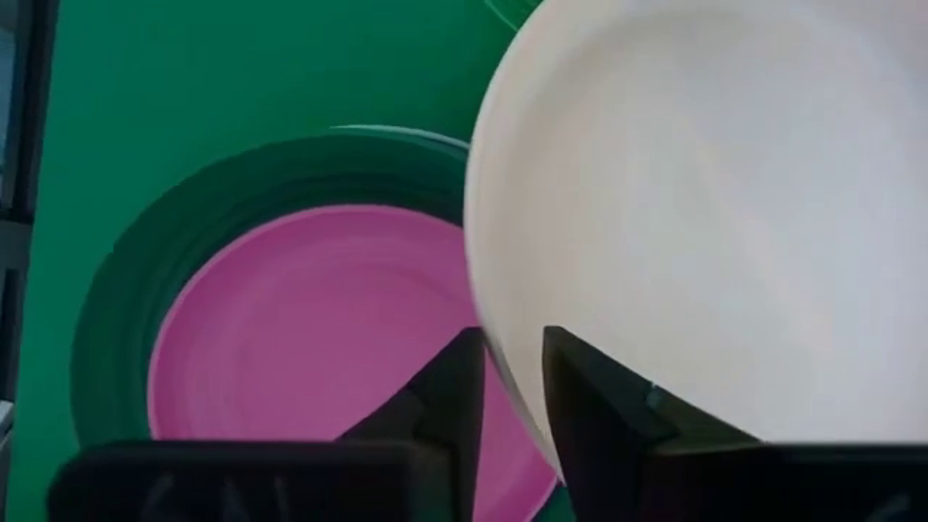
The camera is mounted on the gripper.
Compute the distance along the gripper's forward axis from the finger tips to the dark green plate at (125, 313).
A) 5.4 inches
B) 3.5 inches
B
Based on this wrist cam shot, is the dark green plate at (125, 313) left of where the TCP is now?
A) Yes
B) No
A
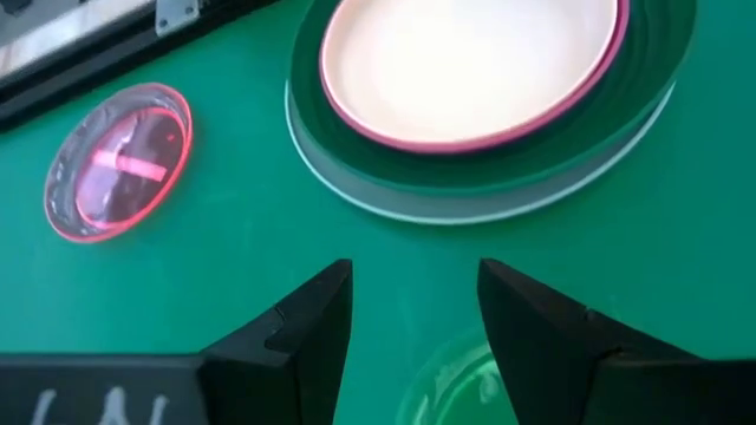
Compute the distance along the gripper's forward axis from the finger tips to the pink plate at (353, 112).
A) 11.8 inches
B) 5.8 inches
B
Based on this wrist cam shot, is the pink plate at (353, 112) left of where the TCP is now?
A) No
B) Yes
B
